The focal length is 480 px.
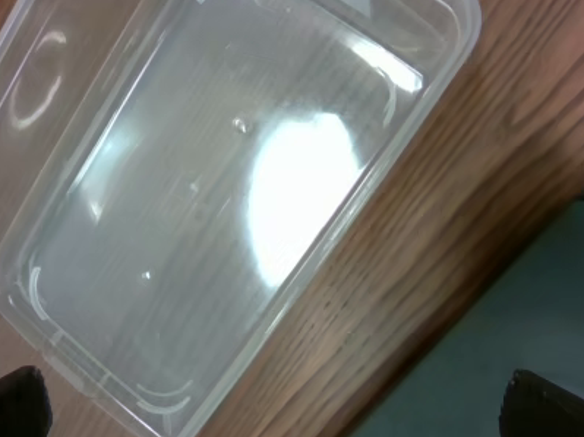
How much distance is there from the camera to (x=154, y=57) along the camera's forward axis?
0.311m

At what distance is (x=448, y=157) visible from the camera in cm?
28.3

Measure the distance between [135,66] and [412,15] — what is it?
179 millimetres

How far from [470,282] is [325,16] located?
182 millimetres

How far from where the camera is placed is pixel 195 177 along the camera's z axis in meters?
0.309

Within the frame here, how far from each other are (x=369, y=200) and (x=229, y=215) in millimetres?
89

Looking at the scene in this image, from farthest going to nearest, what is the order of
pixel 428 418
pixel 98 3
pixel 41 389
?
1. pixel 98 3
2. pixel 428 418
3. pixel 41 389

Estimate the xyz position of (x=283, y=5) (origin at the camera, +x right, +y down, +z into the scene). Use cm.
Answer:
(-0.6, -13.2, 29.3)

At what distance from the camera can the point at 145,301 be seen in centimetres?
32.2

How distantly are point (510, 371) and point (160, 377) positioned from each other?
22.4cm

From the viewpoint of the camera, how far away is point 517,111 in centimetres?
27.4

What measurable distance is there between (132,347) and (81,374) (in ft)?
0.161

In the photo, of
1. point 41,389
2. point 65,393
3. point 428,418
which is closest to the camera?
point 41,389

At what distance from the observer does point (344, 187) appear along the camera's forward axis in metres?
0.292

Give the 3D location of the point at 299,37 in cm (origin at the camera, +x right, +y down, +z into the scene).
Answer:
(0.4, -11.1, 29.2)

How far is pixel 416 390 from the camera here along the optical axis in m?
0.292

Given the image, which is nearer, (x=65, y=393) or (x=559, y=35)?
(x=559, y=35)

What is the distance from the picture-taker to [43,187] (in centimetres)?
33.2

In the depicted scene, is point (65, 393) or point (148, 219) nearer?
point (148, 219)

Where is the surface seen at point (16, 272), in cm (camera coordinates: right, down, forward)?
(-20.4, 4.0, 34.2)

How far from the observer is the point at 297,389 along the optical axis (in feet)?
1.013

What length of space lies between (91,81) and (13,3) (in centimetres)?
8.8

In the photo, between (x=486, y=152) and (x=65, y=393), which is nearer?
(x=486, y=152)
